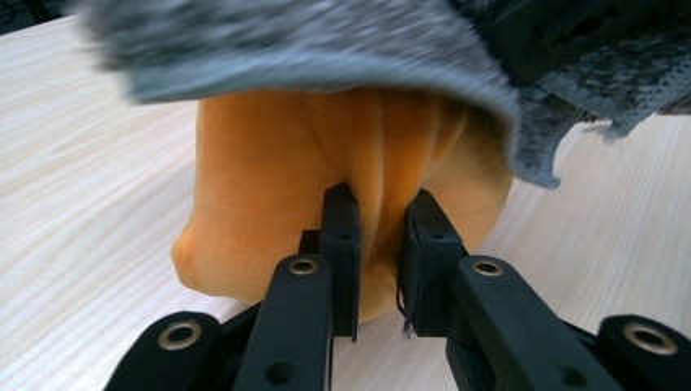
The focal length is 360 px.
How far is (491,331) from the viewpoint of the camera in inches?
2.26

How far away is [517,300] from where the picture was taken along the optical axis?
2.42 inches

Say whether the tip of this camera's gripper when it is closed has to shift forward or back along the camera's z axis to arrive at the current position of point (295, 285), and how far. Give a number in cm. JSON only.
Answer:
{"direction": "back", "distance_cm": 4.7}

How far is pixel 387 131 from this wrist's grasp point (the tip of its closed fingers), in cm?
2.8

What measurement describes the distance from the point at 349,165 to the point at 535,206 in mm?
162

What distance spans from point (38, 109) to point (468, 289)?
0.975ft

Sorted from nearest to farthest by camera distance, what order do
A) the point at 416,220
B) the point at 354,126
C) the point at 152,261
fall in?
the point at 416,220, the point at 354,126, the point at 152,261

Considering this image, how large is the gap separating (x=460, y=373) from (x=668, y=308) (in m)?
0.17

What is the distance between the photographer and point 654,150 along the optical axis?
249mm

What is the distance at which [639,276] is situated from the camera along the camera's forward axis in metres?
0.18

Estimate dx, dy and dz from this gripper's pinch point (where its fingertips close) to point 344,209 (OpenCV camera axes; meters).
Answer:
(-0.010, -0.004, -0.024)

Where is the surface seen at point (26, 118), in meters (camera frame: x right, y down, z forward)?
(-0.211, -0.051, 0.232)

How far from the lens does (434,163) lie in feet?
0.33

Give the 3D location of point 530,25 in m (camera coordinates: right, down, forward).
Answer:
(0.046, -0.042, 0.087)

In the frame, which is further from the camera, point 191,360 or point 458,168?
point 458,168

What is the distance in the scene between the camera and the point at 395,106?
0.10 m

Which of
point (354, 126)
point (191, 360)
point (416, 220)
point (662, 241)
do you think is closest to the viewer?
point (191, 360)

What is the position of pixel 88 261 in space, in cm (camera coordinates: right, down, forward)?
(-12.6, 3.2, 17.1)

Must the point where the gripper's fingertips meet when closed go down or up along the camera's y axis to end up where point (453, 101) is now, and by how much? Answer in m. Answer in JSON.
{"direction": "up", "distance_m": 0.036}

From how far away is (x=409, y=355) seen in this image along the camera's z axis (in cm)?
15.4

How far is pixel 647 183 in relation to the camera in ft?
0.75

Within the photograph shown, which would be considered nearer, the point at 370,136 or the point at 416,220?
the point at 416,220

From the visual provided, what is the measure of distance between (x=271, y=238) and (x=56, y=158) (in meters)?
0.19

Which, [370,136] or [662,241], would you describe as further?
[662,241]

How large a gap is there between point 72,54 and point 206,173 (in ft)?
0.83

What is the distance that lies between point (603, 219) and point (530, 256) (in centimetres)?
6.0

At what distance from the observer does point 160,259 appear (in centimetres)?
17.5
